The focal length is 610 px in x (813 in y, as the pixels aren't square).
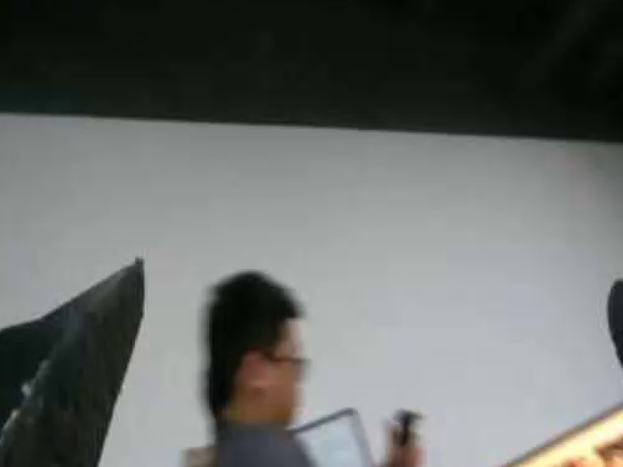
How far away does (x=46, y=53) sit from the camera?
2.938 metres

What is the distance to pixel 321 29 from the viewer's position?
158.20 inches

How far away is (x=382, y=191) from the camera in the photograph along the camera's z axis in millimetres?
3780

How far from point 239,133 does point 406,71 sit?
1486mm

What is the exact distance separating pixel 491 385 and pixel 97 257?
230.1 centimetres

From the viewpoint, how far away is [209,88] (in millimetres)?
3447

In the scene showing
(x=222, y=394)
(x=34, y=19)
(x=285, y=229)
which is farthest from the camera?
(x=285, y=229)

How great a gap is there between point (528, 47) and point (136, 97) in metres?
3.279

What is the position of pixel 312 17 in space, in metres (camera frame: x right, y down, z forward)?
(0.011, -1.020, 3.968)

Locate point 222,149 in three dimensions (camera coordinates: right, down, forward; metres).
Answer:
(-0.478, -0.331, 3.320)

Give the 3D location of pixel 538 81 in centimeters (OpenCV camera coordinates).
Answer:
(185.2, -92.2, 498.4)

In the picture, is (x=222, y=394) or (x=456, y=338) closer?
(x=222, y=394)

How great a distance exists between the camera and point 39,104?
109.61 inches

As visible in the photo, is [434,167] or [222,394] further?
[434,167]

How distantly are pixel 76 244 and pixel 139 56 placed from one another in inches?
34.42

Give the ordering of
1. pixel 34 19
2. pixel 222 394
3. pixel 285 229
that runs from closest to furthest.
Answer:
pixel 222 394
pixel 34 19
pixel 285 229

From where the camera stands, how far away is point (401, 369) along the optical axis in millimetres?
3390

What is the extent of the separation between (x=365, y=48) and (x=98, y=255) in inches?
86.31

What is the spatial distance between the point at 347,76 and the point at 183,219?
1460 mm

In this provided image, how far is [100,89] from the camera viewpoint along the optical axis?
118.38 inches

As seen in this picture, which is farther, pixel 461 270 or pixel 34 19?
pixel 461 270

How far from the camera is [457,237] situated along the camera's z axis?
12.520 feet

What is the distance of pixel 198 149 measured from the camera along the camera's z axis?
3.219 metres
